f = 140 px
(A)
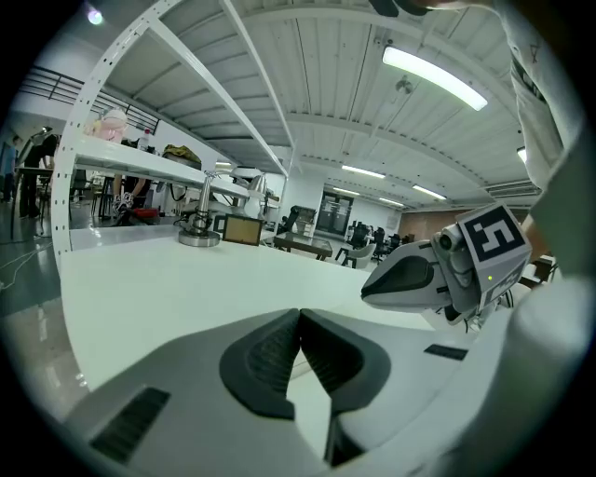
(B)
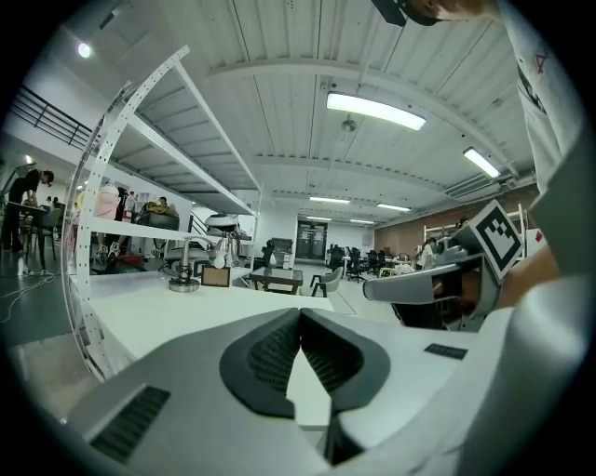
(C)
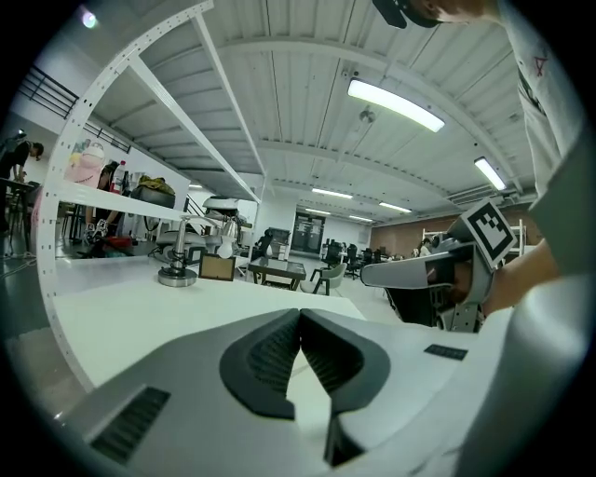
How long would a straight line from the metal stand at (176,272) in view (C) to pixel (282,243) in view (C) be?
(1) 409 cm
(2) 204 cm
(1)
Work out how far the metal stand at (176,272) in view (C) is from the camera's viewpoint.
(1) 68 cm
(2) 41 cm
(2)
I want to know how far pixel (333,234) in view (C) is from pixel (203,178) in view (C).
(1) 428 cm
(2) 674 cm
(1)
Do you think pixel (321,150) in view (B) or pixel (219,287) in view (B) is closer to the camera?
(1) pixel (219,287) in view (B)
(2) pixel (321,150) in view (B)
(1)
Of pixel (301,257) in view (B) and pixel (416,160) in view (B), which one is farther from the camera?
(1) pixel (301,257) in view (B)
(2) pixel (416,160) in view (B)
(1)
